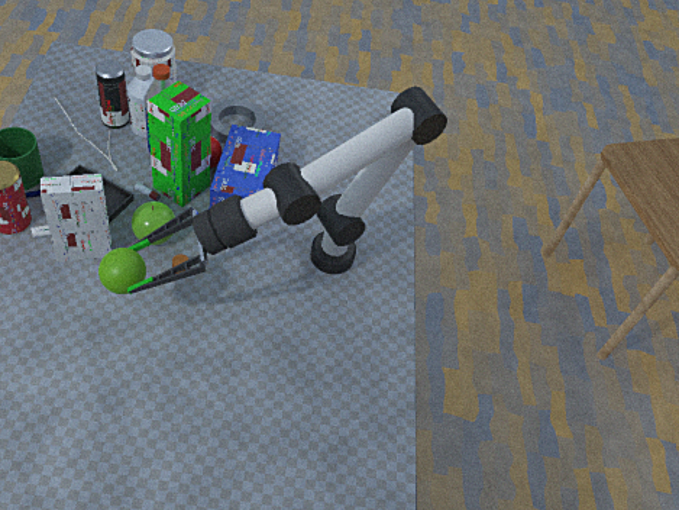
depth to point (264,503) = 1.02 m
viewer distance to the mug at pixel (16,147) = 1.32 m
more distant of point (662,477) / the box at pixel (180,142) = point (662,477)
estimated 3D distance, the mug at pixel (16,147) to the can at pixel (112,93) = 0.20 m
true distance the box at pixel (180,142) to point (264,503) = 0.59 m
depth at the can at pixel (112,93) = 1.36 m
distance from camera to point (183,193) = 1.31 m
